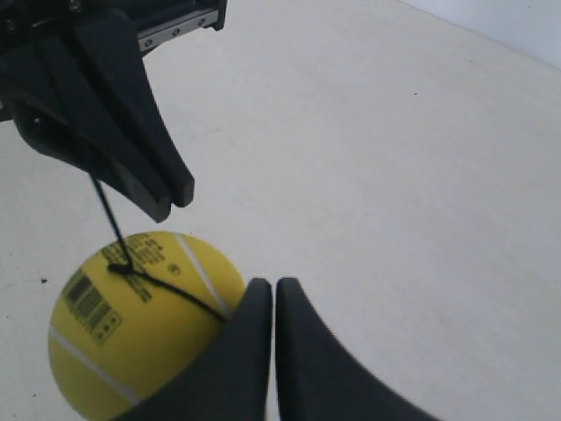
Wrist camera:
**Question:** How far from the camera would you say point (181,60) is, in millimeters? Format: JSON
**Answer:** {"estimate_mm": 503}

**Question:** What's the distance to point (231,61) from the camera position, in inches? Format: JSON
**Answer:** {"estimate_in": 19.6}

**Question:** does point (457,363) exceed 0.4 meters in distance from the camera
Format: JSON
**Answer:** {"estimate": false}

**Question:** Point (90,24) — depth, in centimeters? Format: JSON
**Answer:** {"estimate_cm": 14.2}

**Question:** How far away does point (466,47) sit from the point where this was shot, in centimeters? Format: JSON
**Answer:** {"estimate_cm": 49.7}

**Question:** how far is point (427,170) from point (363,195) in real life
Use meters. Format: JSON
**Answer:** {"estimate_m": 0.061}

